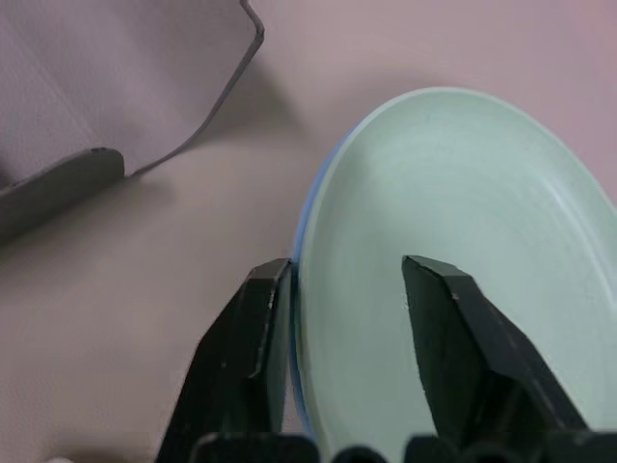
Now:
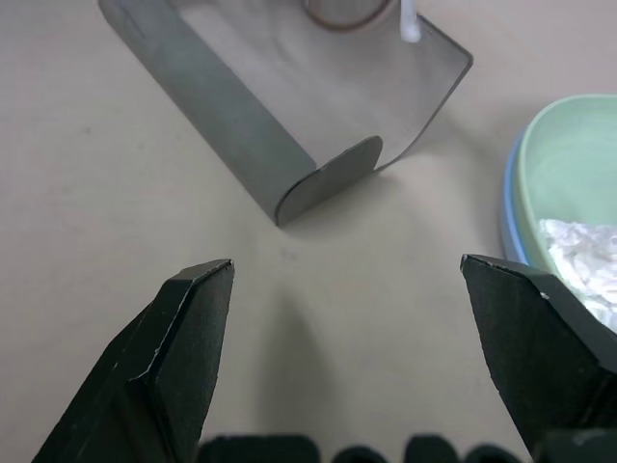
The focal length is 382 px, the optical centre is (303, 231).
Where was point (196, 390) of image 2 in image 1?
on the gripper
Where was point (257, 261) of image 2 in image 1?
out of view
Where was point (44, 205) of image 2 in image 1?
out of view
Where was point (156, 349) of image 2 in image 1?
on the gripper
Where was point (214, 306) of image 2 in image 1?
on the gripper
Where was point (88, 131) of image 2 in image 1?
out of view
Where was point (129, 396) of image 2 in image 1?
on the gripper
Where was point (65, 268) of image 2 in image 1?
out of view
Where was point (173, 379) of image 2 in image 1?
on the gripper
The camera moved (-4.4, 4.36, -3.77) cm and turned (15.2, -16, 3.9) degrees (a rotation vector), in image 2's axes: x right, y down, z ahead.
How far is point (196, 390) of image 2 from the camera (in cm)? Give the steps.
In image 1: it moves with the camera, so can't triangulate
Estimated depth ≈ 7.2 cm
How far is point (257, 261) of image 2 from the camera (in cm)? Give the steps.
In image 1: out of view, so can't triangulate
Estimated depth ≈ 14.4 cm
